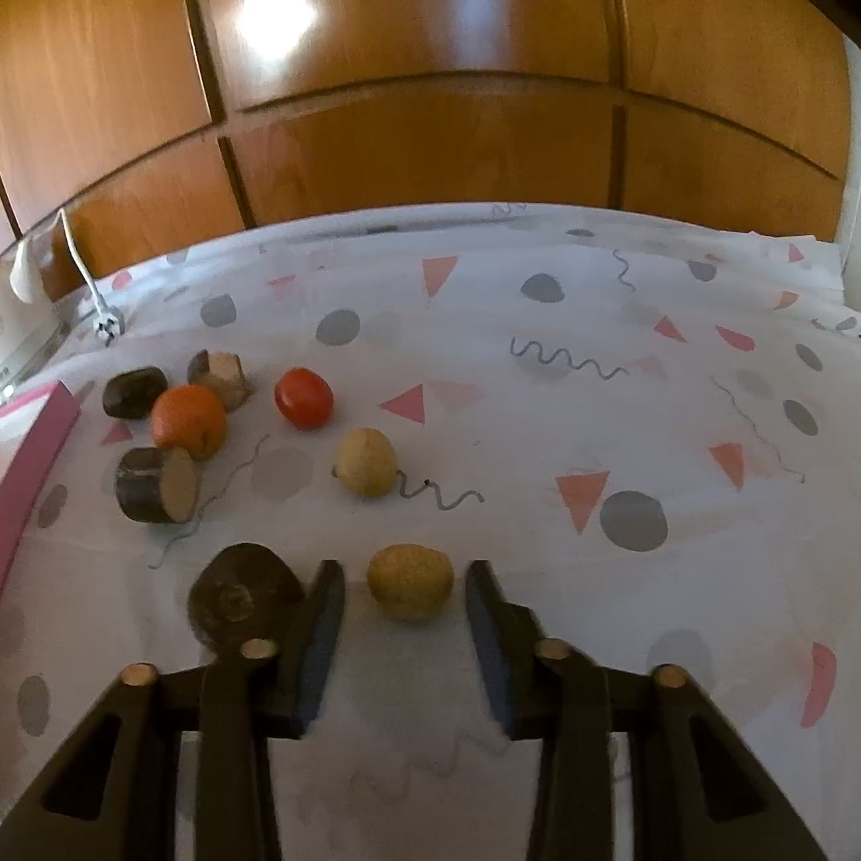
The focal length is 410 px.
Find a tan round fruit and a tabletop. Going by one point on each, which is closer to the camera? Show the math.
Tan round fruit: at (411, 581), depth ≈ 12.0 cm
Tabletop: at (612, 431), depth ≈ 17.3 cm
Compare the depths: 12.0 < 17.3
Closer: tan round fruit
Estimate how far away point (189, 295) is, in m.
0.331
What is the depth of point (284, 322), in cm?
26.3
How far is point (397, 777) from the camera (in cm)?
9.5
